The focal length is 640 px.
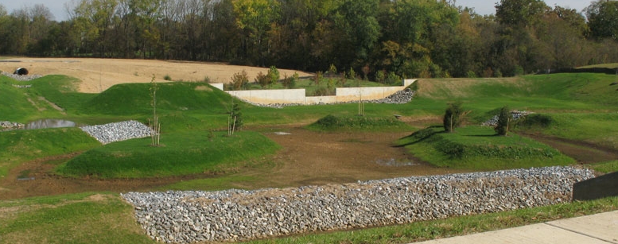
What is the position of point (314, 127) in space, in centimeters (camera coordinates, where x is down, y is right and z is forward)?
(34, 34, 3946)

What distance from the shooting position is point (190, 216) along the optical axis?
16561 millimetres

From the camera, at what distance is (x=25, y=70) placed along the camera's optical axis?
62.3m

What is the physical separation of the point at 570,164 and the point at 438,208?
34.6 ft

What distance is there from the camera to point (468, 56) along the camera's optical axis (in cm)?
7786

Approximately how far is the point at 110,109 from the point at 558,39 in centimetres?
5530

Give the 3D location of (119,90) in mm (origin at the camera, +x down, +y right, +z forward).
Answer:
(-2276, -13539, 45411)

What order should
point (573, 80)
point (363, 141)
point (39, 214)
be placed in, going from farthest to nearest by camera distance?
point (573, 80), point (363, 141), point (39, 214)

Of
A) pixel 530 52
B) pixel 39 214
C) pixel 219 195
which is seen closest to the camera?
pixel 39 214

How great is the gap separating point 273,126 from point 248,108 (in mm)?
5480

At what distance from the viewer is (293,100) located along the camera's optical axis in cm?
5284

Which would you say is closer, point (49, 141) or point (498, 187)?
point (498, 187)

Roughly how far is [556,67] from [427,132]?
45685mm

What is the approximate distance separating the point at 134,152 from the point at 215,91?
24.8m

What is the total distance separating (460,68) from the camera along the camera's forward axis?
78698 mm

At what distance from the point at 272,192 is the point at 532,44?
2490 inches

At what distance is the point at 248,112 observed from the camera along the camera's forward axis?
4302 cm

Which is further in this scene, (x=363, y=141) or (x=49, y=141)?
(x=363, y=141)

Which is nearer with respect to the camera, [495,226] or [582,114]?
[495,226]

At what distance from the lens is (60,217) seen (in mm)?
15588

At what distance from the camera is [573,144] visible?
1346 inches

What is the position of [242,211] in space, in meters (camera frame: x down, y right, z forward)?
(2.40, -1.78, 17.26)

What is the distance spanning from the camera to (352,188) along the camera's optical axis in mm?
19725
